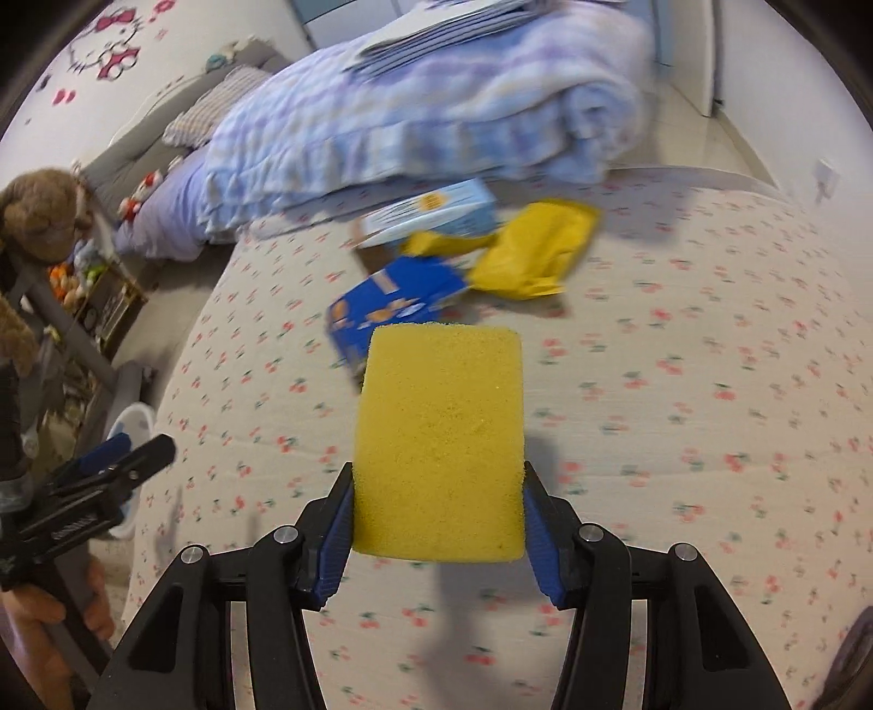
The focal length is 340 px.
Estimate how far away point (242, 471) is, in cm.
22.5
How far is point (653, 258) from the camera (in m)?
0.214
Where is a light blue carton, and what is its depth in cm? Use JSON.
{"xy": [430, 212], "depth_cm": 24.3}
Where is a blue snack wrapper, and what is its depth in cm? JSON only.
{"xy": [398, 306], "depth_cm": 21.9}
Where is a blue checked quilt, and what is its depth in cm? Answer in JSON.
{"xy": [436, 108], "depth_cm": 21.5}
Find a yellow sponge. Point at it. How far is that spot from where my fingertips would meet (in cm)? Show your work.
Where the fingertips would meet: at (441, 477), depth ≈ 12.9 cm
Yellow sponge: at (438, 436), depth ≈ 11.2 cm
Ahead = object depth - fingertip depth = 11.2 - 12.9 = -1.7 cm
Right of the fingertips ≈ -0.1 cm
Down from the fingertips ≈ -1.9 cm
Total distance = √(ahead² + right² + down²) = √((-1.7)² + (-0.1)² + (-1.9)²) = 2.6 cm
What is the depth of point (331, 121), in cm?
25.4
